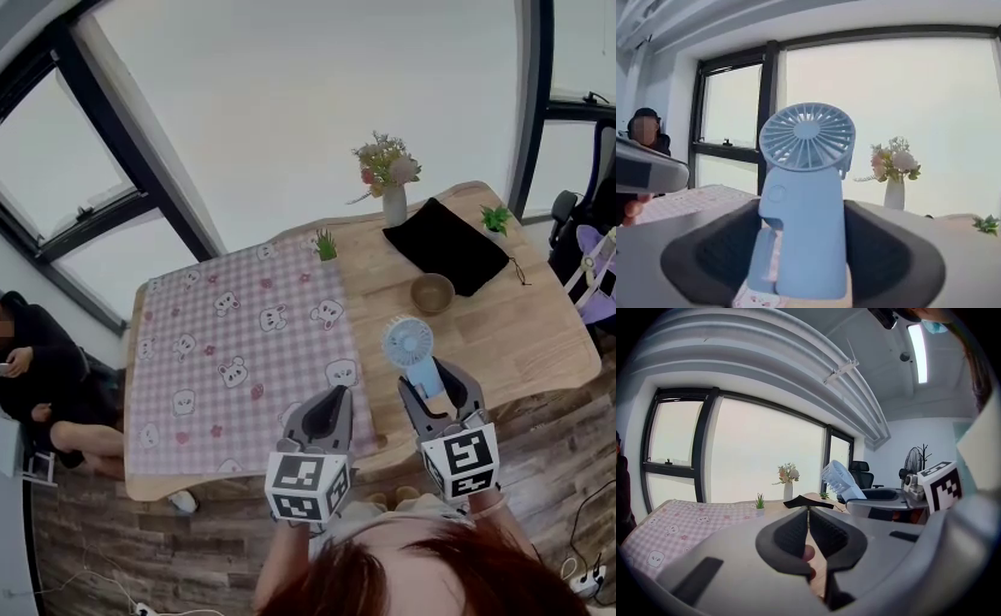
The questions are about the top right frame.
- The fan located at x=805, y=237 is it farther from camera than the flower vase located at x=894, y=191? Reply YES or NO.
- NO
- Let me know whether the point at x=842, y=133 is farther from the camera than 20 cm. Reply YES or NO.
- NO
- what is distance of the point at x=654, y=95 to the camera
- It's 146.9 cm away.
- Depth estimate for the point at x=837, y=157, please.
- It's 11.7 cm away.
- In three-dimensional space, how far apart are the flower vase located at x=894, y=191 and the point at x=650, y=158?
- They're about 66.6 cm apart.
